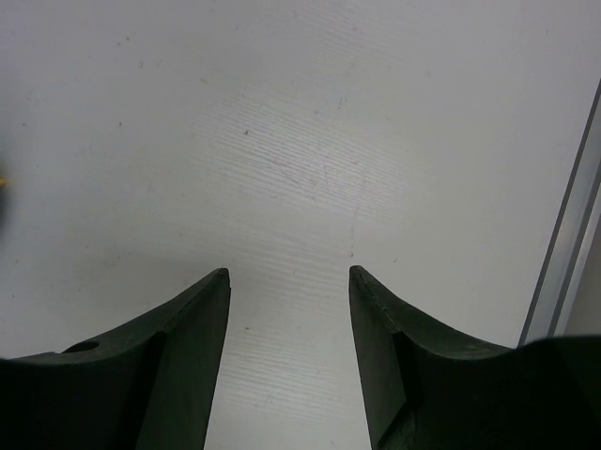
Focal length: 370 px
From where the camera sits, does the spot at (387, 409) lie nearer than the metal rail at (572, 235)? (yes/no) Yes.
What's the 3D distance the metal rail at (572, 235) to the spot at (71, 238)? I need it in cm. ~42.2 centimeters
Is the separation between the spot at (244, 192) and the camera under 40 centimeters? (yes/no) Yes.
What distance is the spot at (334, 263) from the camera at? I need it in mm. Its depth is about 293 millimeters.
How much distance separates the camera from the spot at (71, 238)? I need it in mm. Depth: 256 millimeters.
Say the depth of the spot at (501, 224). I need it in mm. It's 319 millimeters away.
